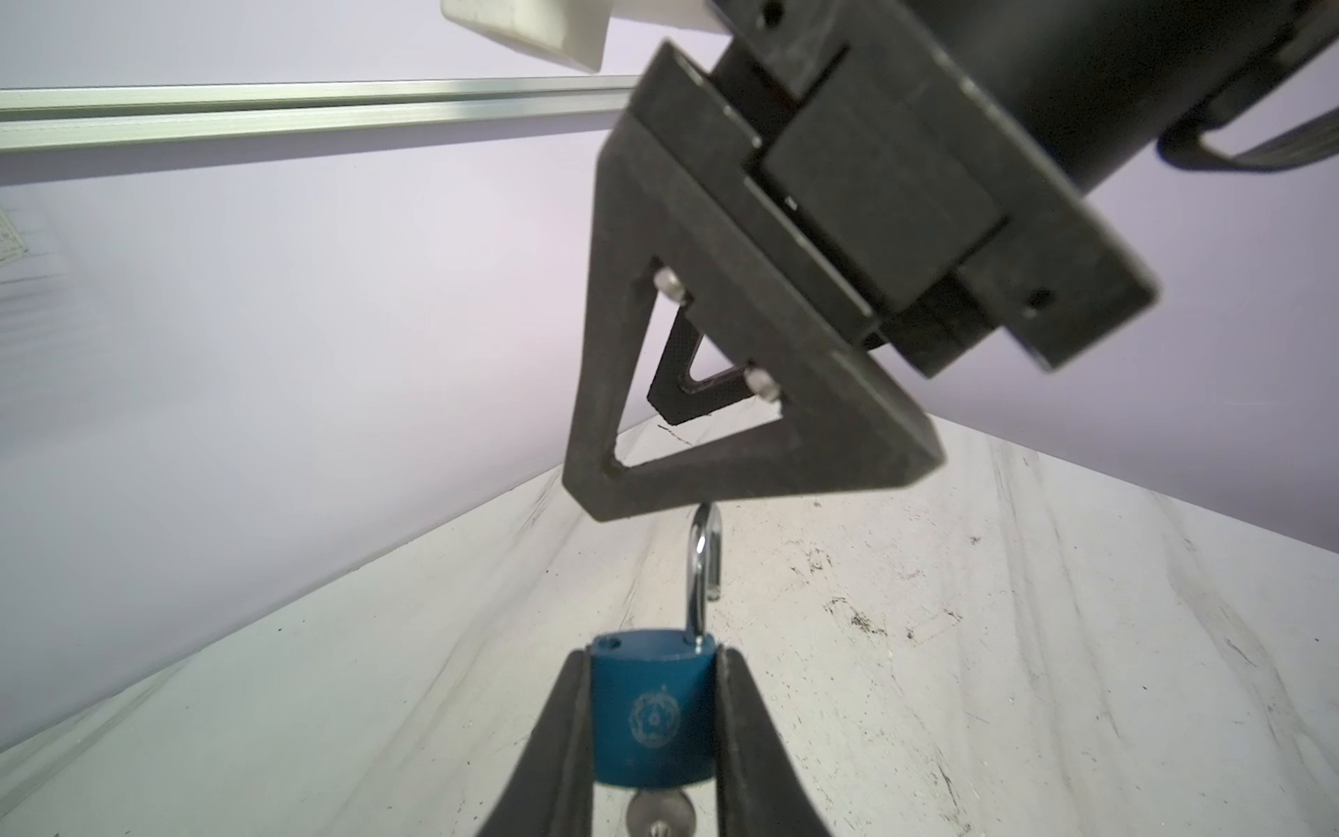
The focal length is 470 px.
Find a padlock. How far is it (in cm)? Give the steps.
Pixel: (653, 669)
Edges: (592, 643), (715, 647)
Size in pixels = √((715 - 592)² + (647 - 643)²) = 123 px
Physical size ≈ 2.5 cm
Depth = focal length · physical size / size in pixels = 470 · 2.5 / 123 = 9.6 cm
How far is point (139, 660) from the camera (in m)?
0.422
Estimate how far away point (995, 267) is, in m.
0.060
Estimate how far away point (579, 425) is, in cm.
10.9
